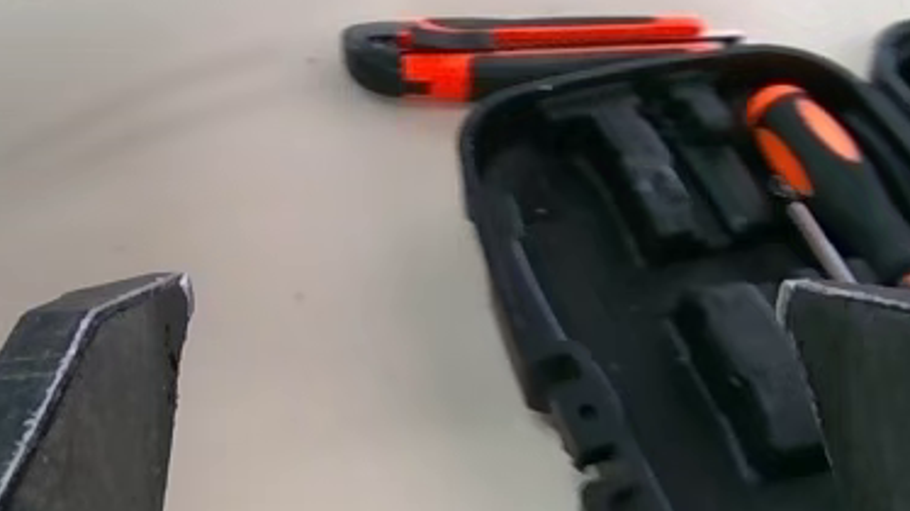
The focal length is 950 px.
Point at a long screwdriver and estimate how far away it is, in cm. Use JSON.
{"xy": [806, 147], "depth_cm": 28.1}
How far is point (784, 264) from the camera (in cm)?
26.8
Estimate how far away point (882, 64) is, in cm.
30.3
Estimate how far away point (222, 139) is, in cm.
31.5
